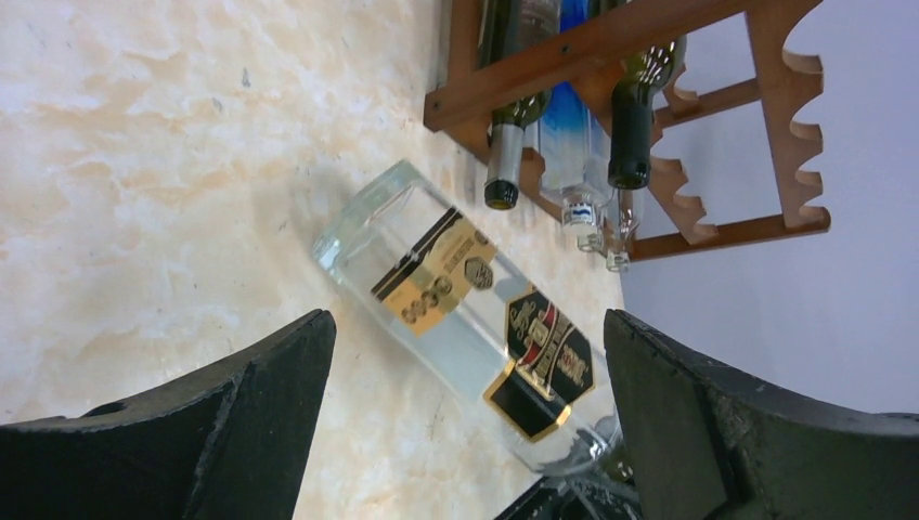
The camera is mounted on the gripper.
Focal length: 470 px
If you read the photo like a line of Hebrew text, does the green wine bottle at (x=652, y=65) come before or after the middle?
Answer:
before
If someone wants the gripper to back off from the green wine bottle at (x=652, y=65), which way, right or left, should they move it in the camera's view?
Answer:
left
